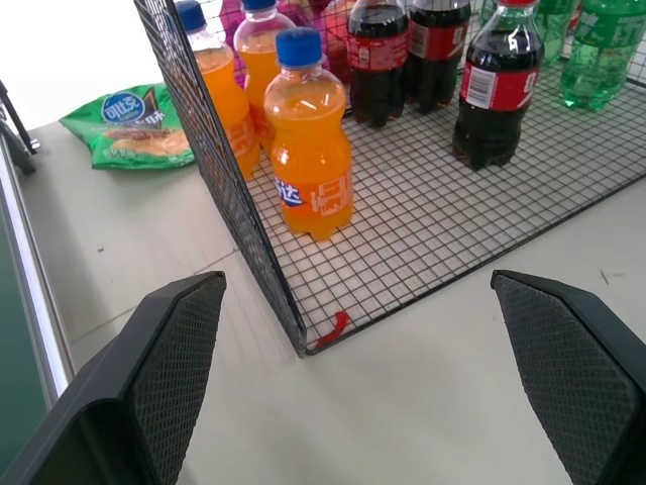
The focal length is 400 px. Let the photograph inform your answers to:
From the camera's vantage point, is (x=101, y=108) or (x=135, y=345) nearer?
(x=135, y=345)

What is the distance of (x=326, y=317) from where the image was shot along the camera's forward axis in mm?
285

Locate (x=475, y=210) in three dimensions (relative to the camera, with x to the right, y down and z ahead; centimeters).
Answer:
(13.4, -2.9, 34.4)

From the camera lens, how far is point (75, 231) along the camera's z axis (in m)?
0.382

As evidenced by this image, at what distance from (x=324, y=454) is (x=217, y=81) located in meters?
0.291

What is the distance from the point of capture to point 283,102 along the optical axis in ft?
0.849

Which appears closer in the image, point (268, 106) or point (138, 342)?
point (138, 342)

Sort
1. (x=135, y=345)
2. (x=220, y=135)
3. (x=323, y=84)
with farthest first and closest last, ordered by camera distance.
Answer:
(x=323, y=84) → (x=220, y=135) → (x=135, y=345)

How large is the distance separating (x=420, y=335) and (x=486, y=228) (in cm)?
11.9

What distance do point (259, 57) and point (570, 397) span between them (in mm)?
339

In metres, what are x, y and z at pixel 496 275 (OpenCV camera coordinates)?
(0.047, 0.009, 0.107)

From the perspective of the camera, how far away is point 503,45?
303mm

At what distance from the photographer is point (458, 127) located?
0.366 m

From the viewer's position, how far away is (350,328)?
0.904 ft

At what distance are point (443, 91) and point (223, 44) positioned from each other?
0.786 ft

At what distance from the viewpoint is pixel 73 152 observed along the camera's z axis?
482 mm

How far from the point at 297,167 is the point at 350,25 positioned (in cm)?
17.7

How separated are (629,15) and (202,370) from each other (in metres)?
0.464

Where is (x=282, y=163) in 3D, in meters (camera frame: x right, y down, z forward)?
(-0.029, -0.058, 0.287)

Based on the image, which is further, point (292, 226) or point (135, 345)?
point (292, 226)

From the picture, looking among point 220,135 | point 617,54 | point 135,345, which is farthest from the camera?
point 617,54

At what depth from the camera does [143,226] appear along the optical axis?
37.7 centimetres

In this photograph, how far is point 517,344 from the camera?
0.094m
